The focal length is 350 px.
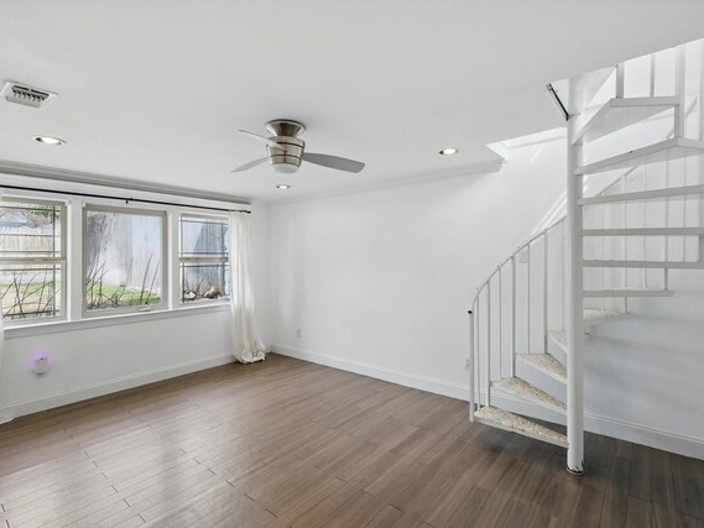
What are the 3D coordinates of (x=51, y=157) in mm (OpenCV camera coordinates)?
(-2649, -938, 3081)

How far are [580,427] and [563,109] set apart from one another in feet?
6.99

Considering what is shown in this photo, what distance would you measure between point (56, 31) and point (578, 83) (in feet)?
8.55

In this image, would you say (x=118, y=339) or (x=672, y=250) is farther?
(x=118, y=339)

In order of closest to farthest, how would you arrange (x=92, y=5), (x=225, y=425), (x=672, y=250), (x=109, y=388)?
(x=92, y=5), (x=672, y=250), (x=225, y=425), (x=109, y=388)

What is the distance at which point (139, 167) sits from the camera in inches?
135

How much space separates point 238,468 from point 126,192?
10.9ft

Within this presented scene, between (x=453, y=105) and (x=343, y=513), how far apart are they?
2521mm

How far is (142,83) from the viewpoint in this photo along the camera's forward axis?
1829 mm

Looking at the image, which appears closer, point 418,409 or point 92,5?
point 92,5

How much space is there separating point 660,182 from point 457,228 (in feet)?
5.37

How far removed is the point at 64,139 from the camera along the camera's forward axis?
2.62 metres

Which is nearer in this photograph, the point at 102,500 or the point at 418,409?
the point at 102,500

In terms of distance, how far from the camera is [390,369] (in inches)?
167

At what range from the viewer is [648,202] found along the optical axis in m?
2.69

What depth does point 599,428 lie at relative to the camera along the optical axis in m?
2.92

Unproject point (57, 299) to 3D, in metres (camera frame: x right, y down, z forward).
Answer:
(-3.19, 0.39, 3.79)

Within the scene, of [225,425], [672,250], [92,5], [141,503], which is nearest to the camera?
[92,5]

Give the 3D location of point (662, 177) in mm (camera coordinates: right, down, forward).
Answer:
(2312, -644, 2606)

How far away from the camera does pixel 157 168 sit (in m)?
3.49

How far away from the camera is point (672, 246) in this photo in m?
2.58

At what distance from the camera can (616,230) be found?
7.23 ft

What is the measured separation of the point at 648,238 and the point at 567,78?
161 centimetres
